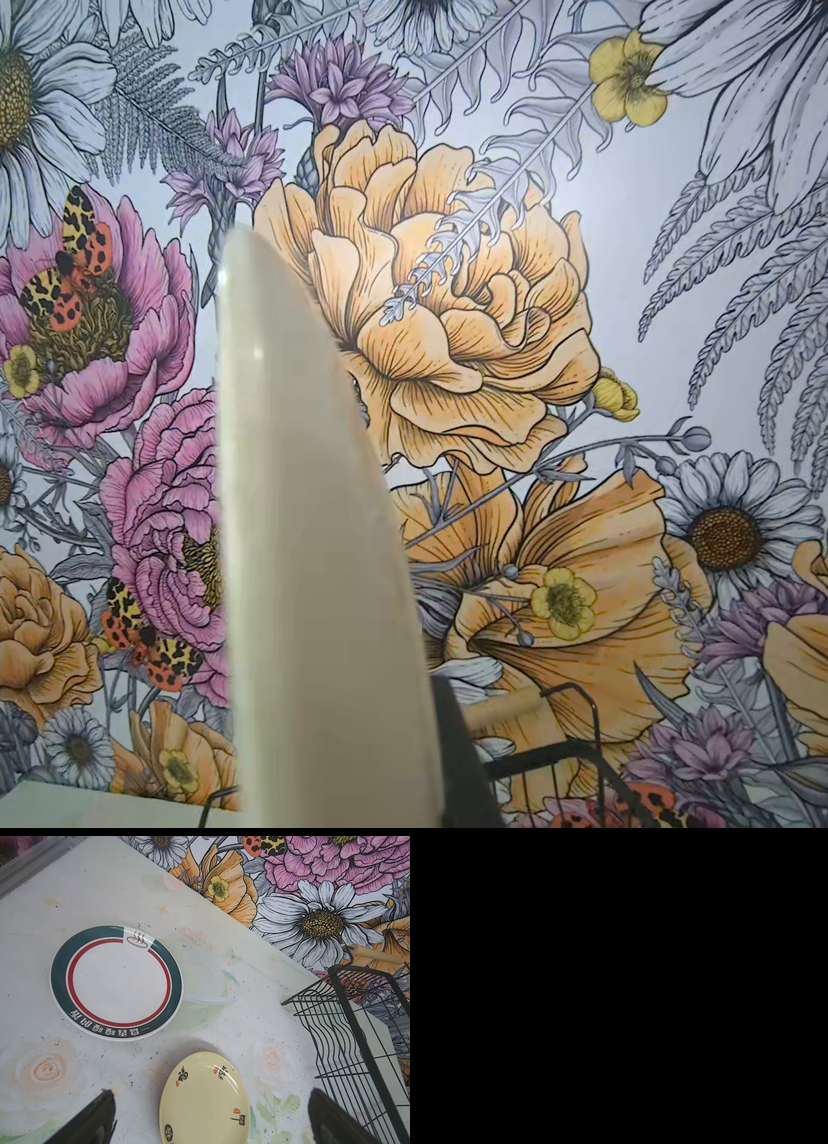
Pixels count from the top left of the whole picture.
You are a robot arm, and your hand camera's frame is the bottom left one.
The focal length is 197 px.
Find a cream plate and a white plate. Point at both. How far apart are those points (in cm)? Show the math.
Cream plate: at (203, 1112), depth ≈ 29.5 cm
White plate: at (116, 981), depth ≈ 30.1 cm
Difference across the image ≈ 22.6 cm
Depth difference = 30.1 - 29.5 = 0.6 cm
Distance = √(difference across the image² + depth difference²) = √(22.6² + 0.6²) = 22.6 cm
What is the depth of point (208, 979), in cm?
42.8
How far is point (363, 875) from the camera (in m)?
0.425
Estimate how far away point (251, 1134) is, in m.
0.337
